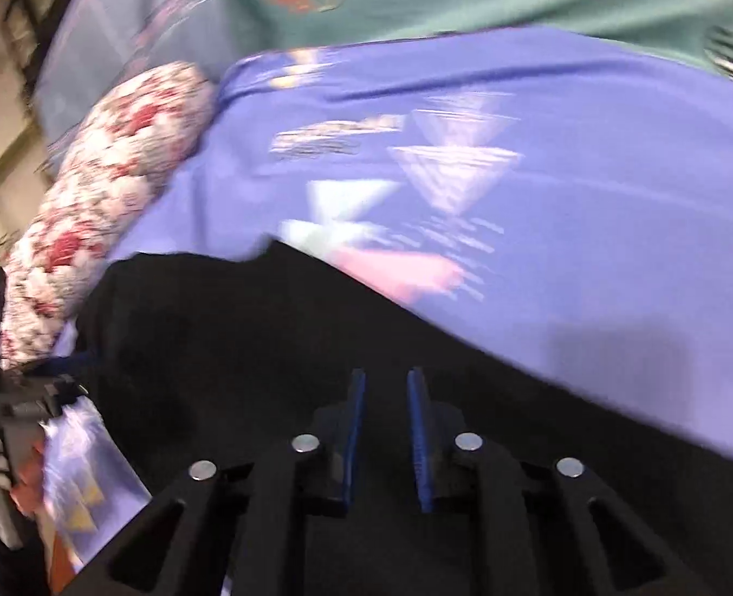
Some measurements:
Question: From this vantage point, how far off is the point at (264, 63)? Measure in centimetres.
Answer: 49.0 centimeters.

Question: Checking: how far is the point at (133, 194) from my camera right now? Measure in centimetres.
Answer: 45.7 centimeters.

Question: Now determine: the point at (175, 295) or the point at (306, 71), which is farther from the camera?
Answer: The point at (306, 71).

Question: If you stretched a string from the point at (306, 71) straight to the point at (175, 295), how long would it be? Measure in centimetres.
Answer: 43.4 centimeters.

Question: From the camera's viewpoint, is the point at (380, 442) closer in than the point at (573, 138)?
Answer: Yes.

Question: Does the gap between the lens and the point at (598, 395) exceed 20 centimeters?
Answer: No.

Question: In three-dimensional space, how far apart are the point at (264, 63) and the point at (598, 395)? Measure in centimetres.
Answer: 67.8 centimeters.

